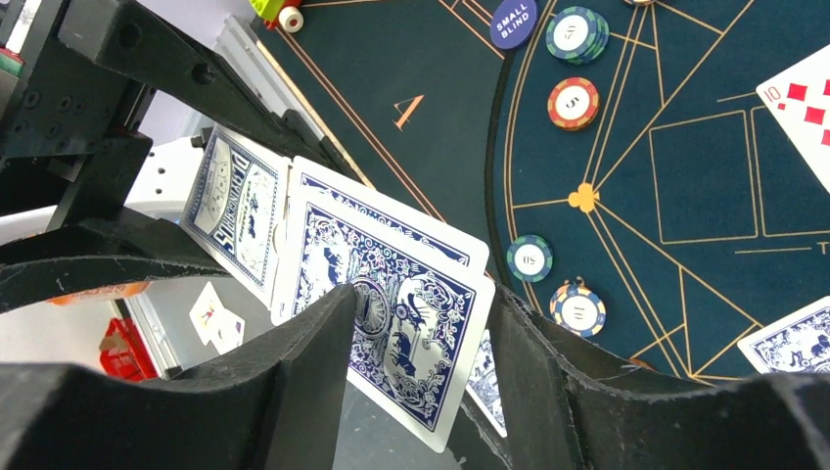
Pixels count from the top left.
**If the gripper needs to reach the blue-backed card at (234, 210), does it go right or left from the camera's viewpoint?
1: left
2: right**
1

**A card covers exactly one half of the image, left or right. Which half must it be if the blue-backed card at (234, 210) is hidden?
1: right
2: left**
2

